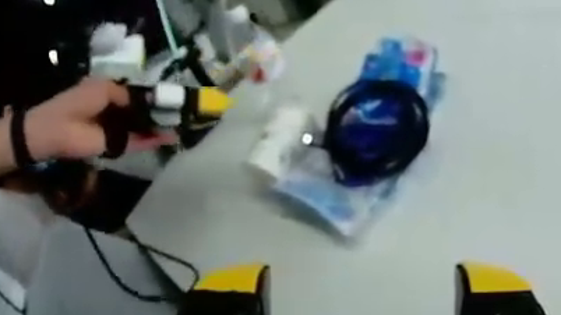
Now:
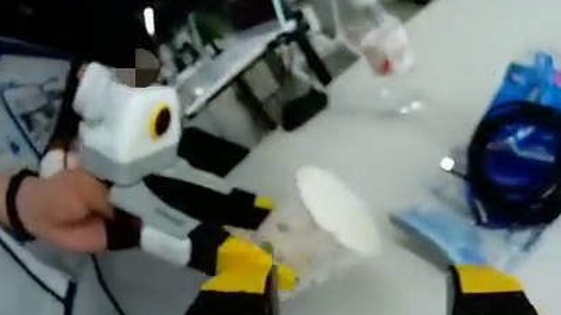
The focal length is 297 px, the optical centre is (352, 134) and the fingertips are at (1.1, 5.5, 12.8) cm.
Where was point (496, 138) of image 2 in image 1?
[347, 112]
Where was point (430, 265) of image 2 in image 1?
[306, 225]
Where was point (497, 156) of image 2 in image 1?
[349, 127]
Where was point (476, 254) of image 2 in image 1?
[344, 209]
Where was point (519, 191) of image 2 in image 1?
[370, 152]
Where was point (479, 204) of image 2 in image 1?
[338, 167]
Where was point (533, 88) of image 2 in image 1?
[384, 70]
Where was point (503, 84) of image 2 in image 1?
[361, 72]
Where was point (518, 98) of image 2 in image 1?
[369, 79]
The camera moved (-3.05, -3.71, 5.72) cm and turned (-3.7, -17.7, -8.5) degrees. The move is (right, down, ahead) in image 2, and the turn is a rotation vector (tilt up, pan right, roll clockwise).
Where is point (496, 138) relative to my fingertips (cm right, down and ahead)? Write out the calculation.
Match in image 1: (347, 112)
Lens distortion: too large to triangulate
Estimated depth ≈ 22.9 cm
Right of the camera ≈ 12.0 cm
Down from the camera ≈ 0.3 cm
From the fingertips = (right, down, depth) - fingertips = (12.0, 0.3, 22.9) - (1.1, 5.5, 12.8) = (10.9, -5.2, 10.1) cm
Is that point where the fingertips would close? no
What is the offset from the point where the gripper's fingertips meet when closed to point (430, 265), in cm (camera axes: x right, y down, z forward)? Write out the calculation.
Match in image 1: (306, 225)
Lens distortion: too large to triangulate
Estimated depth ≈ 21.7 cm
Right of the camera ≈ 6.3 cm
Down from the camera ≈ 10.6 cm
From the fingertips = (right, down, depth) - fingertips = (6.3, 10.6, 21.7) - (1.1, 5.5, 12.8) = (5.2, 5.1, 8.9) cm
Is that point where the fingertips would close? no
